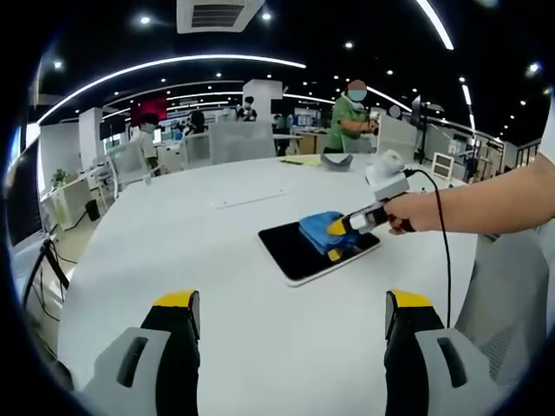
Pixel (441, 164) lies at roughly 101.3 cm from the camera.
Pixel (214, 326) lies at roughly 19.9 cm from the camera.
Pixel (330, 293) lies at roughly 26.0 cm from the camera.
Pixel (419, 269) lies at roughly 28.9 cm from the camera.
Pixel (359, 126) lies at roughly 140.3 cm from the camera.
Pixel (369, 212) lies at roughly 30.5 cm from the camera.
